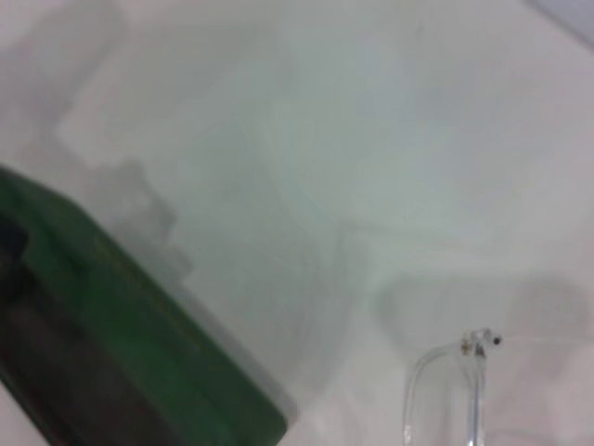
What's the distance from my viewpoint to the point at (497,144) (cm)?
31.4
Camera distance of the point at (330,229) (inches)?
12.1
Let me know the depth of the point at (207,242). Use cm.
30.6
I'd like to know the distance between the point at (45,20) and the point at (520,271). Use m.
0.343
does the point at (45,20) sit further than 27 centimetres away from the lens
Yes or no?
yes
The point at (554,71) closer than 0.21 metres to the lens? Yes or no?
no
